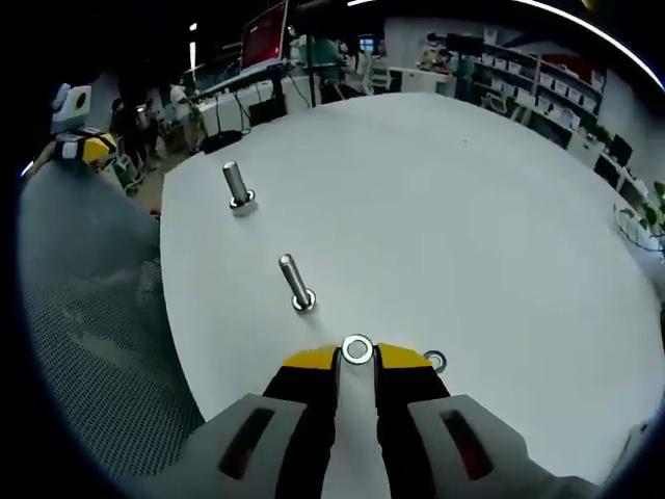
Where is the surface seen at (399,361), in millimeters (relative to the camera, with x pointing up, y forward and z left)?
(-50, 87, -23)

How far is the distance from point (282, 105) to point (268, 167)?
2.114 ft

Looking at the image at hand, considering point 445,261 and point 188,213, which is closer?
point 445,261

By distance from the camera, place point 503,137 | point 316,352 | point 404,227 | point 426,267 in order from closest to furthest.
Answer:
point 316,352 < point 426,267 < point 404,227 < point 503,137

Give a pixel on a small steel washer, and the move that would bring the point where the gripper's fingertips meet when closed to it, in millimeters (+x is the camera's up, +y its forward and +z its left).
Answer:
[355,348], offset (-3, -7, 6)

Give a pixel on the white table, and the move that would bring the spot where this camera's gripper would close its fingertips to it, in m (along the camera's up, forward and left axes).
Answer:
(467, 209), offset (0.106, 0.119, -0.140)

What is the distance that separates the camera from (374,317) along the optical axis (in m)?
0.168

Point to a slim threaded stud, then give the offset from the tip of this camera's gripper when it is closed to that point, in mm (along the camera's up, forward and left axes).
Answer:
(296, 284), offset (32, 18, 45)

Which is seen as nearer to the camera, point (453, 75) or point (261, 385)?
point (261, 385)

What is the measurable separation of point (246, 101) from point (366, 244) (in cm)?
227.5

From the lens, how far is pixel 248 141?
45.7 cm

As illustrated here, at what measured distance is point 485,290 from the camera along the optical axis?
0.173m

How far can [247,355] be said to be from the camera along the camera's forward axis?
15.0 centimetres

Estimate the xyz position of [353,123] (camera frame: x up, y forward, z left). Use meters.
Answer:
(0.307, 0.472, -0.016)

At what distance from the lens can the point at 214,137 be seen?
449mm

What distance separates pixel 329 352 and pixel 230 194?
299 mm

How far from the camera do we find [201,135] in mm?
2881

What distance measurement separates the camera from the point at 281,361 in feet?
0.483

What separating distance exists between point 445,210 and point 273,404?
258 mm

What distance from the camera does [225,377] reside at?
0.135 meters
